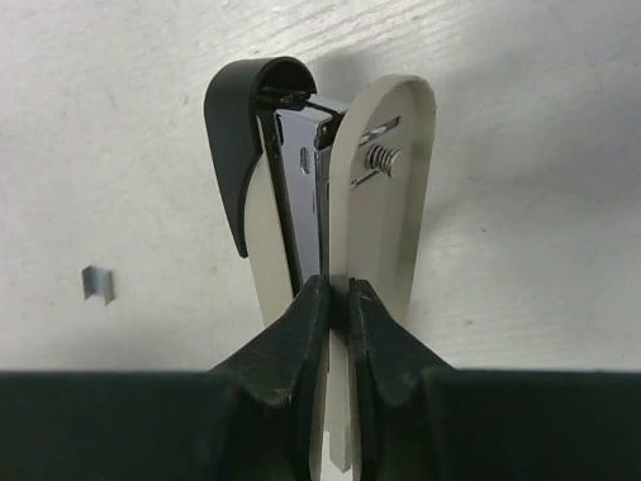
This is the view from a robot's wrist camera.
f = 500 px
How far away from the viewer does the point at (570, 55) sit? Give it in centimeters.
I'd estimate 15.6 cm.
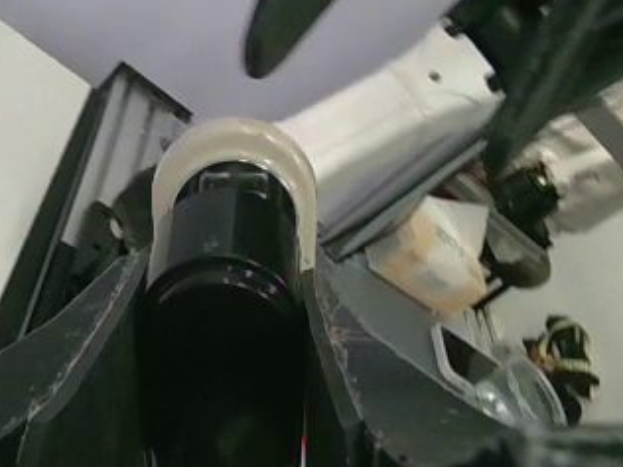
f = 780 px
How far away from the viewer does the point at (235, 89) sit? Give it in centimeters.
I'd estimate 78.3 cm.
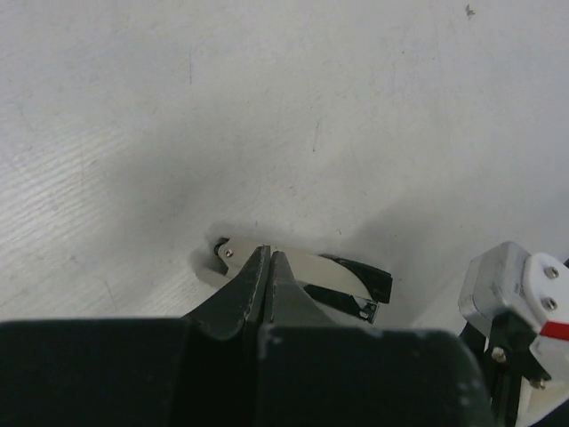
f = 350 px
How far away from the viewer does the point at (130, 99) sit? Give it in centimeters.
I'd estimate 20.8 cm.
